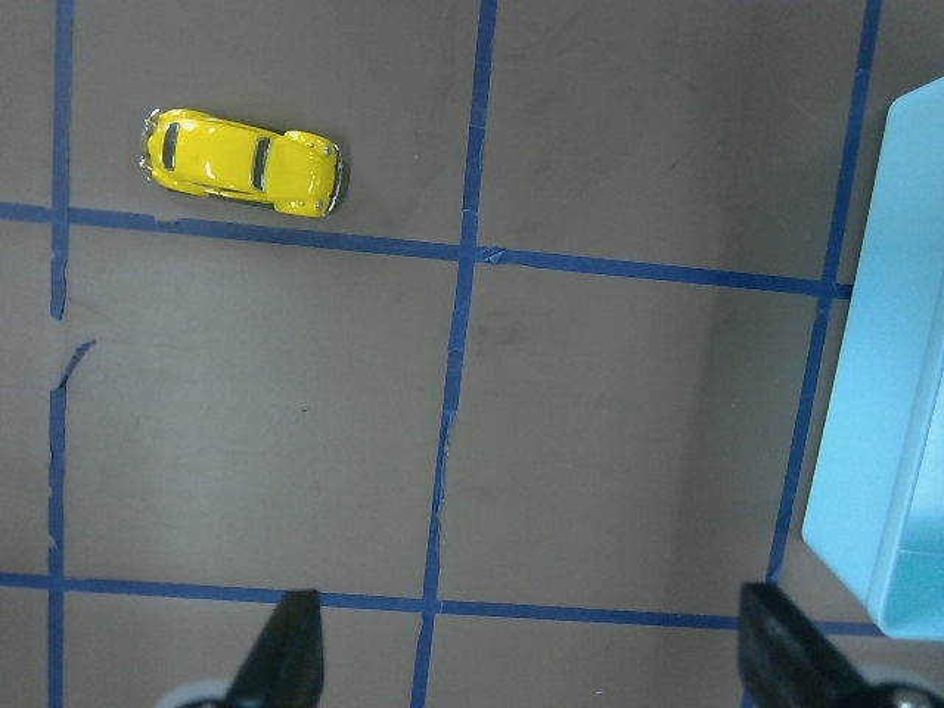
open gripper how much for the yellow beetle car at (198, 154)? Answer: 4.2 cm
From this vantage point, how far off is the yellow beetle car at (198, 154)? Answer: 38.0 cm
